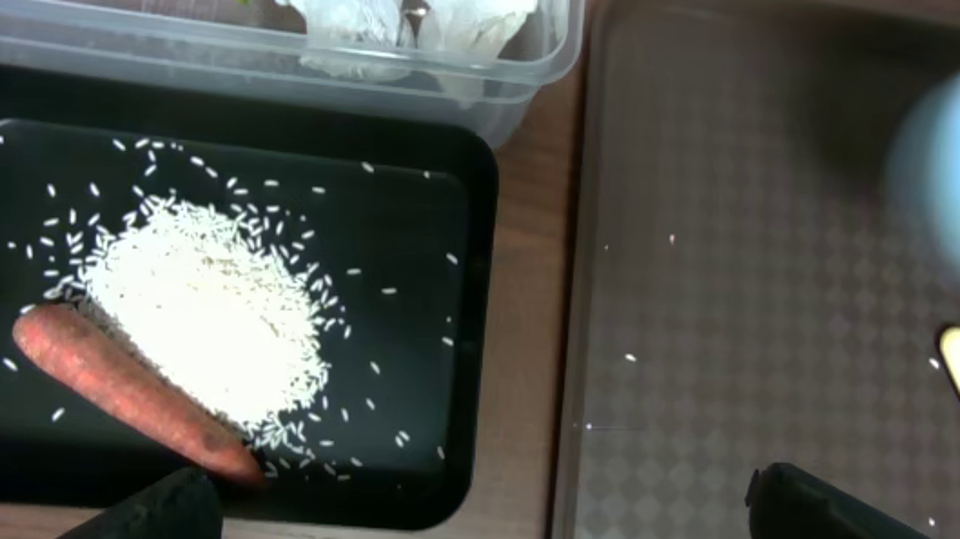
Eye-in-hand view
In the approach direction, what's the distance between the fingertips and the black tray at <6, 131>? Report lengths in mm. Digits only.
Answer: 229
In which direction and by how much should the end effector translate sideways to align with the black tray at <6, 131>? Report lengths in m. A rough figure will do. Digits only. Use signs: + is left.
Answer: 0.24
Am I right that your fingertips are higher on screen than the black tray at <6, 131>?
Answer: no
